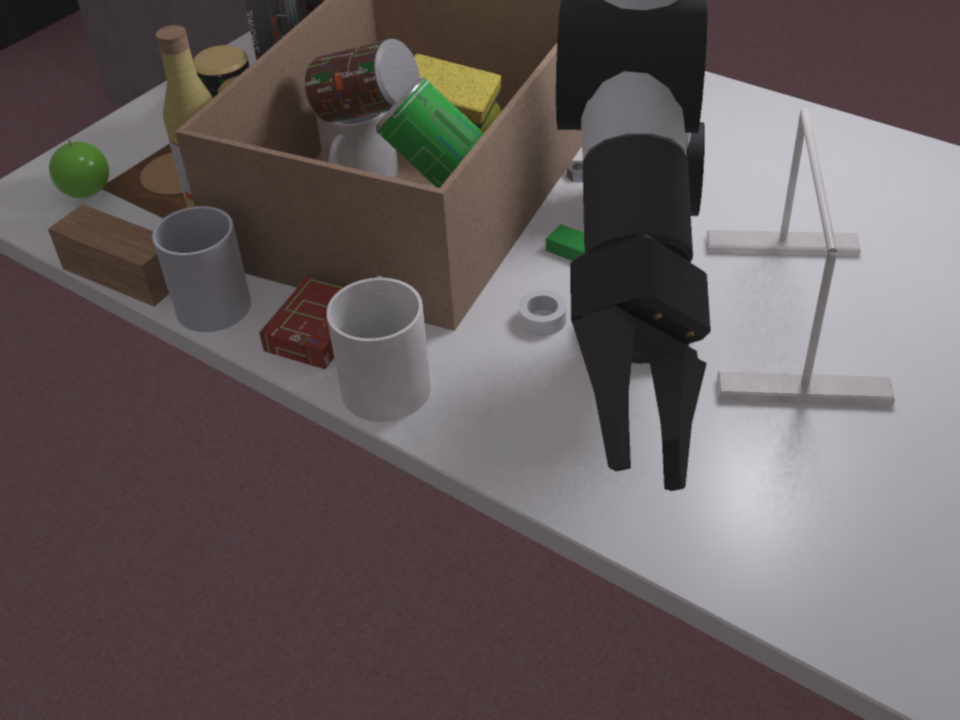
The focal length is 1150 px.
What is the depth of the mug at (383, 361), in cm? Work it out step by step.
Actual span ~ 13.5 cm
Opposite edges: (368, 279), (394, 420)
Span in the image = sqrt((394 - 368)**2 + (420 - 279)**2) = 143 px
Depth = focal length * actual span / span in the image = 1150 * 13.5 / 143 = 108.6 cm
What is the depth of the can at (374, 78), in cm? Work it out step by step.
Actual span ~ 12.6 cm
Opposite edges: (306, 95), (417, 68)
Span in the image = sqrt((417 - 306)**2 + (95 - 68)**2) = 114 px
Depth = focal length * actual span / span in the image = 1150 * 12.6 / 114 = 127.1 cm
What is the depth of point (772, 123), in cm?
142.8
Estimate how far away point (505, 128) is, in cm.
116.1
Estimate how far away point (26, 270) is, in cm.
251.9
